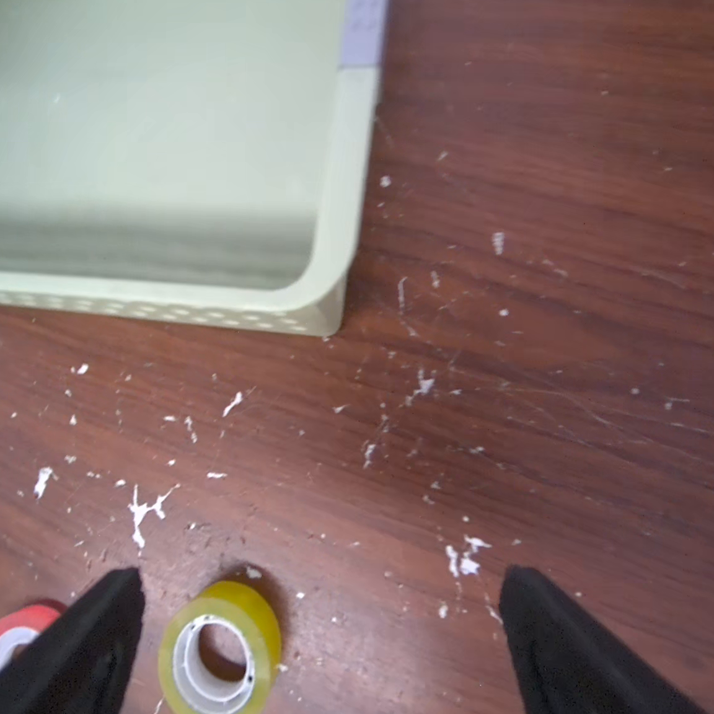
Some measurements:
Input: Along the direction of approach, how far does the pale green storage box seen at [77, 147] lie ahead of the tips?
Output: 20.1 centimeters
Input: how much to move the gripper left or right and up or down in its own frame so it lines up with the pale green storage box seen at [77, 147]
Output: left by 13.8 centimeters, then up by 8.3 centimeters
